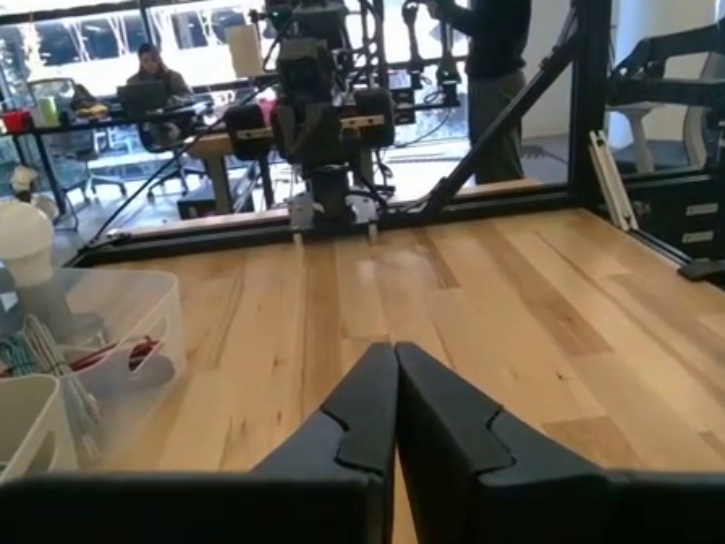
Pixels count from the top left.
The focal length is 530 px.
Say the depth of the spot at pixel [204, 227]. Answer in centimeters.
80 cm
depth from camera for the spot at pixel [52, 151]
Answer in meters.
4.13 m
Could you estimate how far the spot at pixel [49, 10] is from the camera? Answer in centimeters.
391 cm
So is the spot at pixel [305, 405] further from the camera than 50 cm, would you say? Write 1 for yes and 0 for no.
0
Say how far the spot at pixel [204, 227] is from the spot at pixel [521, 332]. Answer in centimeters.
52 cm
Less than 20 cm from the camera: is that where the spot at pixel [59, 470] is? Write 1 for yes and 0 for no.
0
